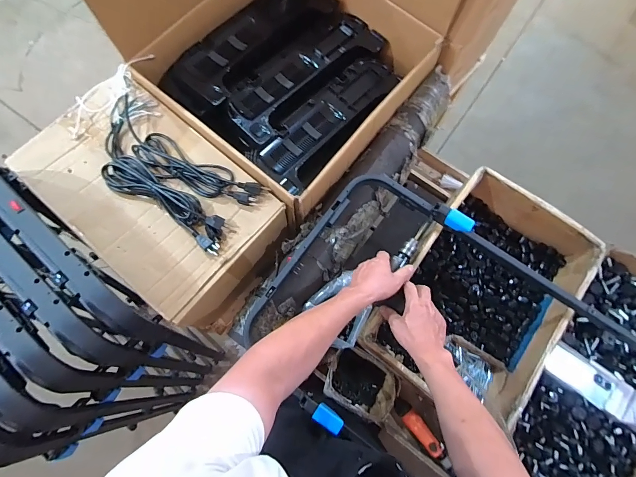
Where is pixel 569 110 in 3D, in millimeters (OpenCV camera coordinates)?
(1356, -692, 1774)

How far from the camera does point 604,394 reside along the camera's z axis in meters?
0.78

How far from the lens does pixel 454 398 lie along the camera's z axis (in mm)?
517

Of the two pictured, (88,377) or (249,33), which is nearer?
(88,377)

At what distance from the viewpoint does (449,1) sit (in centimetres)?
72.5

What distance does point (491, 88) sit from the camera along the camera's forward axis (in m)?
1.88

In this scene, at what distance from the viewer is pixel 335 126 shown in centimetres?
87.2

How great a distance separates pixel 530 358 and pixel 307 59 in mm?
899

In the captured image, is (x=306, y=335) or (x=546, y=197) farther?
(x=546, y=197)

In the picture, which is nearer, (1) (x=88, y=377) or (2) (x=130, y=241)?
(1) (x=88, y=377)

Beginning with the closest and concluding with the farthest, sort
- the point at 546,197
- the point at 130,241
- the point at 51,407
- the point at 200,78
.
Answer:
the point at 51,407
the point at 130,241
the point at 200,78
the point at 546,197

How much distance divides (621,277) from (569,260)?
0.13 metres

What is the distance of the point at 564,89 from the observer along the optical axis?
1793 millimetres

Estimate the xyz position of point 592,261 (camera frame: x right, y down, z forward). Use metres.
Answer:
(0.638, 0.052, 0.766)

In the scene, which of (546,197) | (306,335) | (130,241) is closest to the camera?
(306,335)

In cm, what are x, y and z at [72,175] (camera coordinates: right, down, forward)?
(-54.0, -13.9, 72.4)

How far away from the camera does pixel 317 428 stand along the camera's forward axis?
2.038 ft

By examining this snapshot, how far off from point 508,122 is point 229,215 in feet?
5.58

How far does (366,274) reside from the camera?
2.155 feet

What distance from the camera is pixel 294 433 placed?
1.955 feet

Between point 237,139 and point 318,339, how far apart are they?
21.88 inches

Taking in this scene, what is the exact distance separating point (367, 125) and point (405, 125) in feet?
0.45

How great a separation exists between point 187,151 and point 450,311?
0.77m
